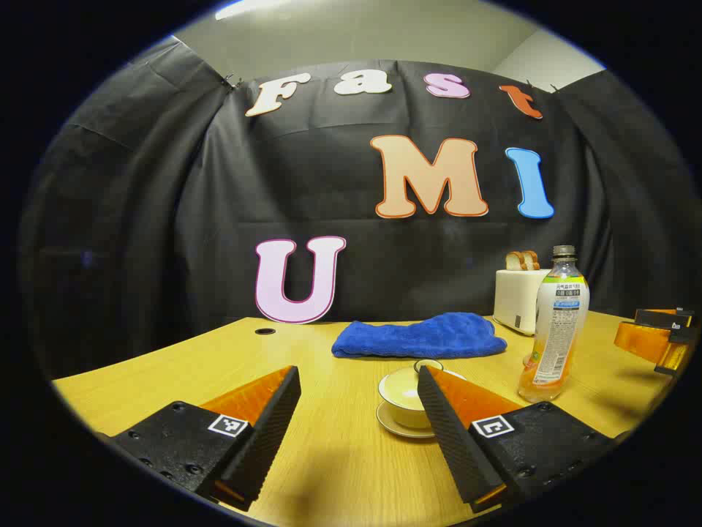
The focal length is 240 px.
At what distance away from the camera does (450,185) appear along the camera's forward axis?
61.1 centimetres

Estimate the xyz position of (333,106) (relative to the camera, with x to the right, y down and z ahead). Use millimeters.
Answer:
(-71, -644, 669)

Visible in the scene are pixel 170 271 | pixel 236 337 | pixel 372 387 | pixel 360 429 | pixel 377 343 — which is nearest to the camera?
pixel 360 429

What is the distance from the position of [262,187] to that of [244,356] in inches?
23.65

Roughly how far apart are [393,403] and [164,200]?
81.8 cm

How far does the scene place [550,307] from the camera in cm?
16.0

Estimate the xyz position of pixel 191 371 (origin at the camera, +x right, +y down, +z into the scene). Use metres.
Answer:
(-0.238, 0.180, 0.254)

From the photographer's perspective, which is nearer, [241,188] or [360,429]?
[360,429]

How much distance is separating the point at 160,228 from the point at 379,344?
0.714m

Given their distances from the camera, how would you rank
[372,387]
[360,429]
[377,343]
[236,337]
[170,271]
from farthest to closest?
[170,271] > [236,337] > [377,343] > [372,387] > [360,429]

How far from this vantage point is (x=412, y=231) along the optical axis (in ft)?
2.091

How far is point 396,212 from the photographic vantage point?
634 mm

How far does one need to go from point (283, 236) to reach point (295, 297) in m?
0.217

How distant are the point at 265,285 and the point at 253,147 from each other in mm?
568

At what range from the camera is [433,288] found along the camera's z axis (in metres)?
0.637

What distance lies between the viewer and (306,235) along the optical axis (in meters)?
0.693

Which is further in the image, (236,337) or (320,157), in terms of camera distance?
(320,157)

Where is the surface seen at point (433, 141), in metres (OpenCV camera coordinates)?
(0.257, -0.441, 0.619)

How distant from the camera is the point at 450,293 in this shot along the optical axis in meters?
0.628

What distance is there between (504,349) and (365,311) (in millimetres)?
410

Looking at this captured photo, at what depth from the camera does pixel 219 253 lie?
2.197ft

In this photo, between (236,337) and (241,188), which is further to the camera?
(241,188)

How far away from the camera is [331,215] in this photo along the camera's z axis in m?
0.677
